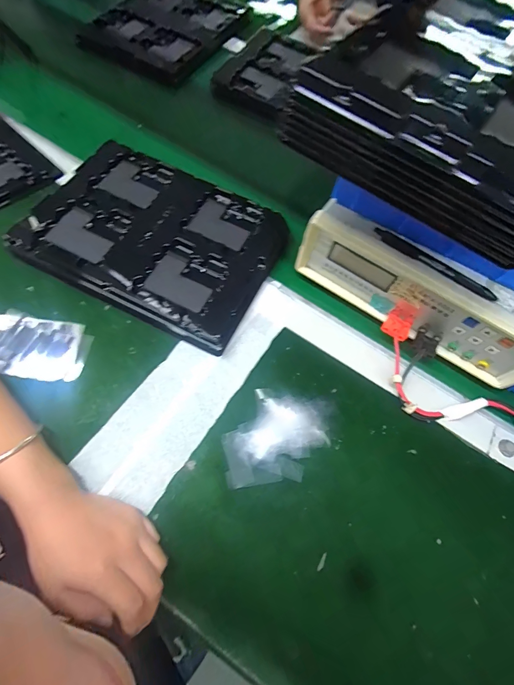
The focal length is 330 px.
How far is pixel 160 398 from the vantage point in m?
0.36

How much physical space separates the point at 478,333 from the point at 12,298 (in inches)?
21.03

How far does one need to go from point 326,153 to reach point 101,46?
2.365 feet

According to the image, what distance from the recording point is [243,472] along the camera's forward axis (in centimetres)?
33.8

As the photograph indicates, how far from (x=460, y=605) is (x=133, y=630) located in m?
0.29

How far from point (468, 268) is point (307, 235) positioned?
173 millimetres

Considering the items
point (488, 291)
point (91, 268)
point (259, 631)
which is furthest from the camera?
point (91, 268)

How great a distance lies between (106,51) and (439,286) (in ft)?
2.67

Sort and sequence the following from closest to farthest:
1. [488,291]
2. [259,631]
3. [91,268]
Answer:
[259,631] < [488,291] < [91,268]

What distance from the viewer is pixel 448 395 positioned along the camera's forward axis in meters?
0.40

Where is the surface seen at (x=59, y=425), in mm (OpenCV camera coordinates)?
(-202, 85, 335)

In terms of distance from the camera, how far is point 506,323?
0.33 meters

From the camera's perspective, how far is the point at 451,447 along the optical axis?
0.37 metres

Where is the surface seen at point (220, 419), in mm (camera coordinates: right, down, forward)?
(-40, 84, 359)

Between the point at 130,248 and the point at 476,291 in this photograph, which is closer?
the point at 476,291

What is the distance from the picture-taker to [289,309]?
0.43m

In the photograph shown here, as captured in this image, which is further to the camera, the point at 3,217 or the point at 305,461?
the point at 3,217

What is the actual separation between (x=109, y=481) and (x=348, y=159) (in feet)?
1.16

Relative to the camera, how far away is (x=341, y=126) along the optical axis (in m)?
0.23

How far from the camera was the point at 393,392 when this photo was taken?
39.1cm

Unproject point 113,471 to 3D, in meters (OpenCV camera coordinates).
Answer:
(-0.142, 0.128, 0.324)

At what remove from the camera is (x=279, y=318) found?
41.8 cm

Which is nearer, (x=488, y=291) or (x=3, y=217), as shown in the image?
(x=488, y=291)
